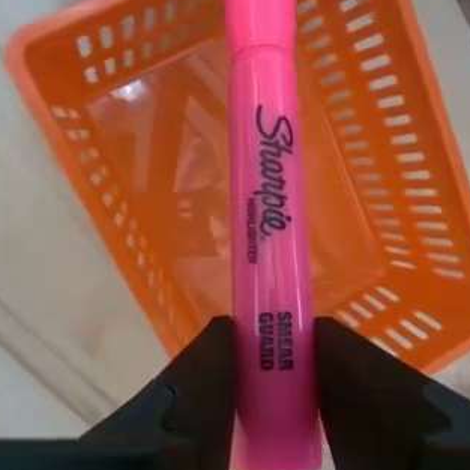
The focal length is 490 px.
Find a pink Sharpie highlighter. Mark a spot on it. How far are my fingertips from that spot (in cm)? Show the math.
Where the fingertips would meet: at (274, 331), depth ≈ 10.9 cm
Pink Sharpie highlighter: at (280, 434), depth ≈ 9.3 cm
Forward = object depth − fingertip depth = 9.3 − 10.9 = -1.6 cm
Right of the fingertips ≈ 0.0 cm
Down from the fingertips ≈ 1.7 cm
Distance = √(forward² + right² + down²) = √((-1.6)² + 0.0² + 1.7²) = 2.3 cm
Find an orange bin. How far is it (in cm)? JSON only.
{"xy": [126, 165], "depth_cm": 18.5}
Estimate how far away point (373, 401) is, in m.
0.071
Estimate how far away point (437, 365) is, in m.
0.179
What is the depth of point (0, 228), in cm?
17.9
